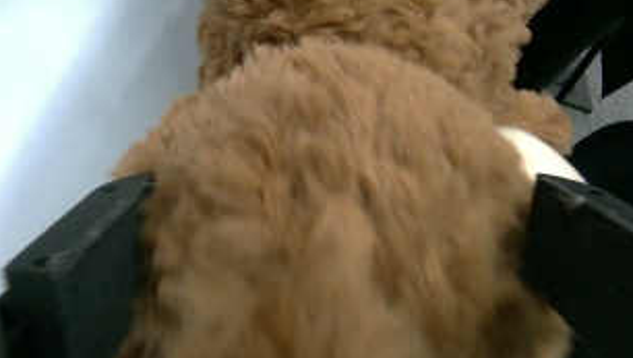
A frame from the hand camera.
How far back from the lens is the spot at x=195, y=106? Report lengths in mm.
98 mm.
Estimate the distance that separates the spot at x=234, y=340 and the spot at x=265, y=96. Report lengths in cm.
4.8 cm.
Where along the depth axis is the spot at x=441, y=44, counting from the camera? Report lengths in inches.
6.0 in.
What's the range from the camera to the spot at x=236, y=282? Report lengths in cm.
7.8 cm.
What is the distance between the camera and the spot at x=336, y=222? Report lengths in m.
0.080 m.
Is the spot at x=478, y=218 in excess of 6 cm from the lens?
Yes.
